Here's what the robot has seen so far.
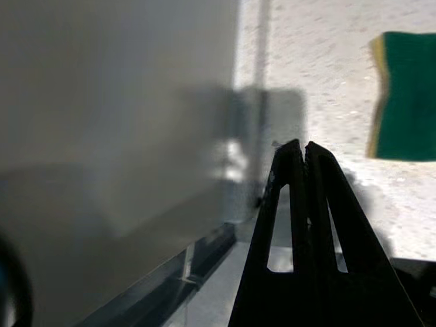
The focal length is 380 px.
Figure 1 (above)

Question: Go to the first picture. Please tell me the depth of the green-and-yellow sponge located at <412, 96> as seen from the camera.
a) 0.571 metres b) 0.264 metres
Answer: b

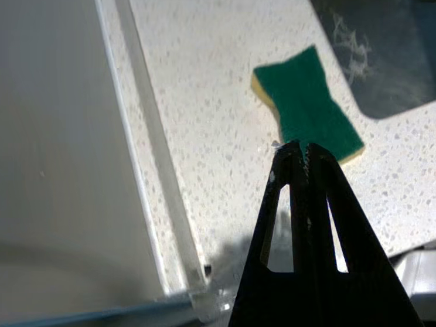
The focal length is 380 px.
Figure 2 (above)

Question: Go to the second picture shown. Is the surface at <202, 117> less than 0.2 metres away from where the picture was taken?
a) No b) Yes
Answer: a

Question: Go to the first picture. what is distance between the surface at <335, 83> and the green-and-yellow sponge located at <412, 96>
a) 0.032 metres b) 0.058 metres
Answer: b

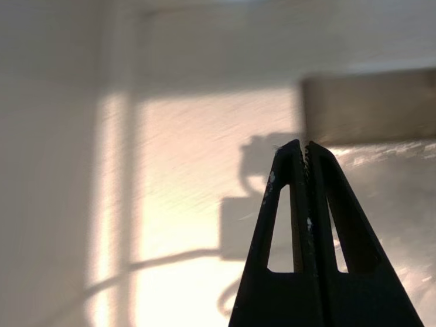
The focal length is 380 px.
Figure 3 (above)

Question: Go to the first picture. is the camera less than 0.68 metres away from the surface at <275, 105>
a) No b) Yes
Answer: b

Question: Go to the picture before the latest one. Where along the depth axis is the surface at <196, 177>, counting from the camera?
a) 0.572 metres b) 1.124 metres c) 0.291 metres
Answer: c

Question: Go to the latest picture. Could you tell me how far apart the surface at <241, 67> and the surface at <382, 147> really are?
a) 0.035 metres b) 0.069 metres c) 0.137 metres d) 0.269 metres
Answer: d

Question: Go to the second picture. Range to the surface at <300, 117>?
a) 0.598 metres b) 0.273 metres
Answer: b

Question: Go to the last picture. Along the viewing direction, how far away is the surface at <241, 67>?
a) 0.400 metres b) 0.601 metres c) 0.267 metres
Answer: a

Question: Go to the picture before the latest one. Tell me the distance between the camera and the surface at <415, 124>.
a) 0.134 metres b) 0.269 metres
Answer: b

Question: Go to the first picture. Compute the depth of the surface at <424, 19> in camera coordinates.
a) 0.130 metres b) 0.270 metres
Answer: b

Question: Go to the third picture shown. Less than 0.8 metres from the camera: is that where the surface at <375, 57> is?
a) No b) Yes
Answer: b

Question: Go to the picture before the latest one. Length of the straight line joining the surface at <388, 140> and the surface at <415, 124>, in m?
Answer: 0.024 metres

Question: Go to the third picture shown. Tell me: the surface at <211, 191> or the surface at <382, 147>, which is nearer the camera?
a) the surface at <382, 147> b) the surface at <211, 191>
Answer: b

